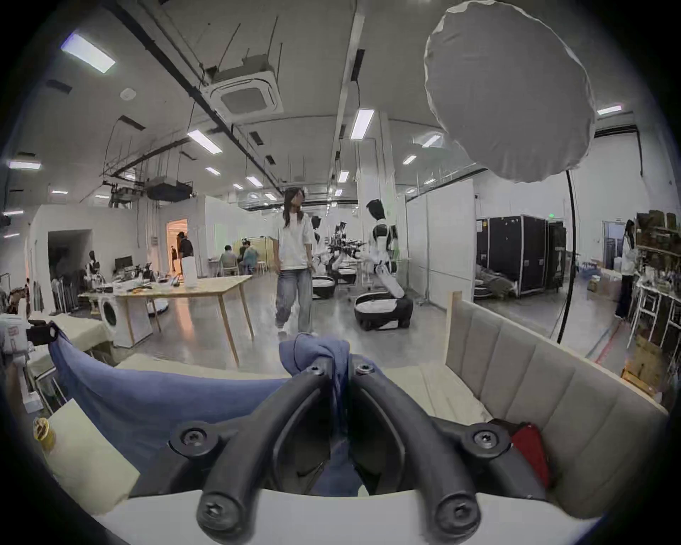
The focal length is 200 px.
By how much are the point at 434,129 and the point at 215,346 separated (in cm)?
836.8

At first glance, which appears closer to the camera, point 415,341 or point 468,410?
point 468,410

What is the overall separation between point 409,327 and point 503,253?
250.0 cm

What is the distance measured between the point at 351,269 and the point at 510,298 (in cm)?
360.7

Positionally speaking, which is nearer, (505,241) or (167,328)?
(167,328)

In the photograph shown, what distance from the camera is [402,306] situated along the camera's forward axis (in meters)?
2.252

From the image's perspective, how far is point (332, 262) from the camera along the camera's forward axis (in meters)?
4.981

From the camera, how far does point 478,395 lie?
1.870 feet

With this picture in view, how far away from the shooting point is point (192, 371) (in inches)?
32.55

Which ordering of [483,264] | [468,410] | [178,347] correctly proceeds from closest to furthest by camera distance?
[468,410], [178,347], [483,264]

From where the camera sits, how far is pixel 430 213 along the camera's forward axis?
283.7cm

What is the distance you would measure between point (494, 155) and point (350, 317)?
8.265 feet

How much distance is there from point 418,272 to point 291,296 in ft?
7.390

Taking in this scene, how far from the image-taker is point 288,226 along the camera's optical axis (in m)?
2.059

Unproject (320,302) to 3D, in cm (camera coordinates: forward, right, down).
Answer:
(362.2, -37.2, 53.2)

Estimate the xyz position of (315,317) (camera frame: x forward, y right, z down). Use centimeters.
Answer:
(289.9, -36.9, 65.4)

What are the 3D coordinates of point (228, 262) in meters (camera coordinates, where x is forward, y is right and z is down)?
(5.890, -3.633, -0.341)

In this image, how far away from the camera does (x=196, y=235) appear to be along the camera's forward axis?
5.740 m

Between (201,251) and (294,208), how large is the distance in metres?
5.659

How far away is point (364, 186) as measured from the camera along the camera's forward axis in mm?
5451

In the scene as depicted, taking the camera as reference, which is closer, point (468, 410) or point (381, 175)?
point (468, 410)

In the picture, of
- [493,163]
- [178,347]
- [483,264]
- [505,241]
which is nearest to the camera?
[493,163]

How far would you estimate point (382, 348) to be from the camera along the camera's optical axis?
6.321 ft
